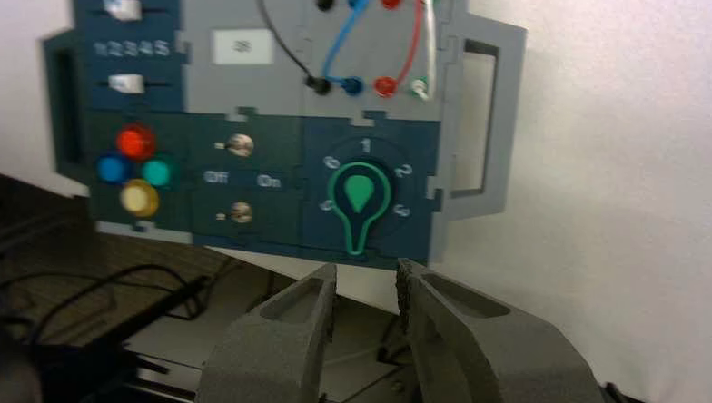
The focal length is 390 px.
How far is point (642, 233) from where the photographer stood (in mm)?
320

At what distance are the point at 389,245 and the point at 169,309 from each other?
1.914 feet

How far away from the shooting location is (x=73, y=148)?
343mm

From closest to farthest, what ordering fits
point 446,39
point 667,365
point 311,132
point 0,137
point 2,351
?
1. point 446,39
2. point 311,132
3. point 667,365
4. point 2,351
5. point 0,137

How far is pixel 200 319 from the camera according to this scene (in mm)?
681

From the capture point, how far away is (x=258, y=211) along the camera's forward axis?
0.30 m

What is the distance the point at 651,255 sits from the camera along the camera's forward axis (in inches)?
12.67

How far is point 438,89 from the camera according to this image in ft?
0.84

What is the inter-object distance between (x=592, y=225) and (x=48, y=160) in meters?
0.59

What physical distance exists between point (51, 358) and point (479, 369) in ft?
1.91

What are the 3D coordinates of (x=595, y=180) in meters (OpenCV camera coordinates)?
(0.197, -0.018, 0.322)

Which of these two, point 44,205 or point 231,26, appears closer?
point 231,26

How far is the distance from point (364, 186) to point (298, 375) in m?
0.20

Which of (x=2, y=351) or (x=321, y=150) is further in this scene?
(x=2, y=351)

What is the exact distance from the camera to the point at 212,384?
0.07 meters

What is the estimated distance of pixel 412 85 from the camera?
0.26 metres

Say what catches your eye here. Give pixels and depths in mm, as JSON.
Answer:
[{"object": "green pointer knob", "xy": [359, 208], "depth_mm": 262}]

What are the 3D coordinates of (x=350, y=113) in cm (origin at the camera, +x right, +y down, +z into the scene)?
(-0.4, -6.3, 27.3)
